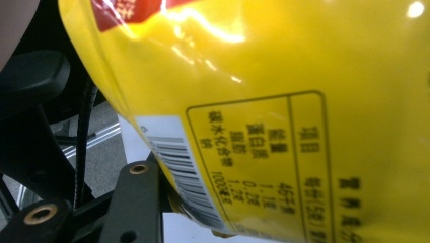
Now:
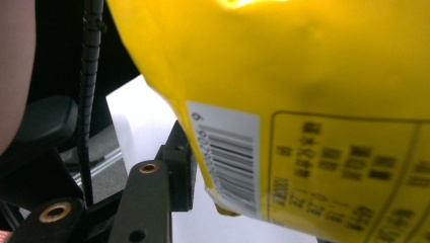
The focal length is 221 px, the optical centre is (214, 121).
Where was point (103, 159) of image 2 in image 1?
[95, 135]
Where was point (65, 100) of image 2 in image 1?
[56, 56]
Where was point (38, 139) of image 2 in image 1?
[20, 91]
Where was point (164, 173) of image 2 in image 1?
on the gripper
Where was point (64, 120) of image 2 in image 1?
[53, 76]
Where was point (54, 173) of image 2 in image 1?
[37, 136]
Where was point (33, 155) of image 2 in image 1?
[14, 110]
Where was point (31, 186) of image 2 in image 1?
[10, 147]
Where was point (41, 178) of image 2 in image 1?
[22, 139]
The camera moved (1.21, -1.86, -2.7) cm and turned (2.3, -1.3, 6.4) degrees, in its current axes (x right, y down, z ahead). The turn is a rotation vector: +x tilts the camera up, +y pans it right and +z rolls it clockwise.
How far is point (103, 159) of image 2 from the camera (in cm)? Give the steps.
In image 1: (95, 135)
Lens distortion: small
With the camera's turn undone = (95, 135) rotated by (-2.3, 1.3, -6.4) degrees = (104, 157)
Shift in y = 157 - 159 = -2 px, too small to triangulate
Depth by eye ~ 132.9 cm
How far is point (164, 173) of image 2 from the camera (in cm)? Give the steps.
In image 1: it moves with the camera, so can't triangulate
Depth by eye ~ 7.8 cm
